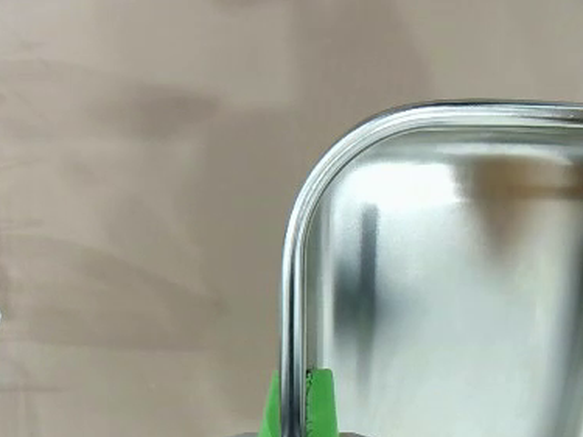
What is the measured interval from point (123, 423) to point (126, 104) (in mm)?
211

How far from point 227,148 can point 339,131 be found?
0.068 metres

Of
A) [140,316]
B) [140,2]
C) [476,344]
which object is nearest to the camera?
[476,344]

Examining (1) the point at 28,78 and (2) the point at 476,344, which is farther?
(1) the point at 28,78

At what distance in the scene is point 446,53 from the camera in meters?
0.335

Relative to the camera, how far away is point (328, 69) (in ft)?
1.090

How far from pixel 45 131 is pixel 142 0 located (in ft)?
0.330

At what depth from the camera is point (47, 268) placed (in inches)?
13.31

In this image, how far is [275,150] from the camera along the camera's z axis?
1.105 ft

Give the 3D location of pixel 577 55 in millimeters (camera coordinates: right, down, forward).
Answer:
(194, -113, 339)

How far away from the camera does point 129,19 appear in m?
0.322

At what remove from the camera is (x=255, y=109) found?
1.093ft

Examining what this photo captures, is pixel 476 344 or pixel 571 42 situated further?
pixel 571 42

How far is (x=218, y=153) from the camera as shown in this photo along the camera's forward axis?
13.20 inches

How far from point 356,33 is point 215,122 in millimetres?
102

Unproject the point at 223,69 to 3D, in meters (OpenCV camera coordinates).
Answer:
(-0.041, -0.090, 0.329)

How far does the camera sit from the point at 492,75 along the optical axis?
1.109 ft

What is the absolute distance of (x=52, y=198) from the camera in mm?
333

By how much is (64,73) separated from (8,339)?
0.591 ft

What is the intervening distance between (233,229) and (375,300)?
156 mm

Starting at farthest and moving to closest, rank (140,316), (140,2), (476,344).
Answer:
(140,316)
(140,2)
(476,344)

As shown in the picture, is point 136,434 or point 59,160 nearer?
point 59,160

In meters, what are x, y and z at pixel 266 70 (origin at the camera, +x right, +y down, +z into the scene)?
(-0.015, -0.089, 0.330)
